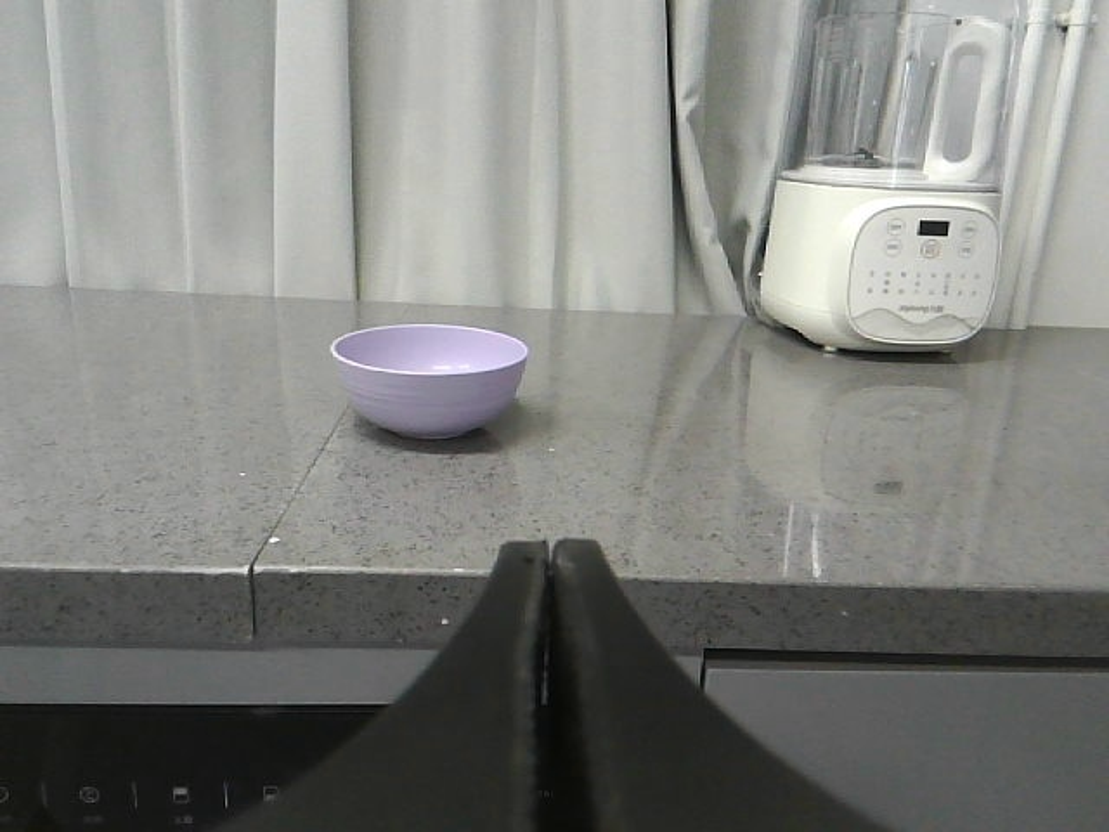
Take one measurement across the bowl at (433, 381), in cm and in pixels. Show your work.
True span ≈ 11.3 cm
Edge pixels: (342, 381), (518, 381)
Span in the image = 518 - 342 = 176 px
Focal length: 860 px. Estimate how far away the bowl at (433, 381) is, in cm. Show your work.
Depth = focal length * true span / span in the image = 860 * 11.3 / 176 = 55.2 cm
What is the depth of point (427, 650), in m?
0.432
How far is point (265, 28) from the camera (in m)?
0.951
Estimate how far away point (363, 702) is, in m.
0.444
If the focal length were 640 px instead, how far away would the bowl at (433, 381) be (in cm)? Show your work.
Depth = focal length * true span / span in the image = 640 * 11.3 / 176 = 41.1 cm
